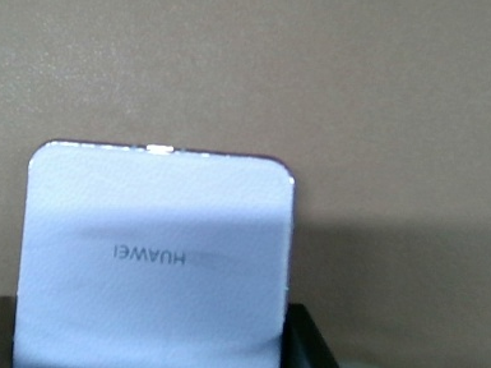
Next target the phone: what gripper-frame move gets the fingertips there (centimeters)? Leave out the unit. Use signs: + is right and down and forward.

[+0.5, -3.3, -3.0]

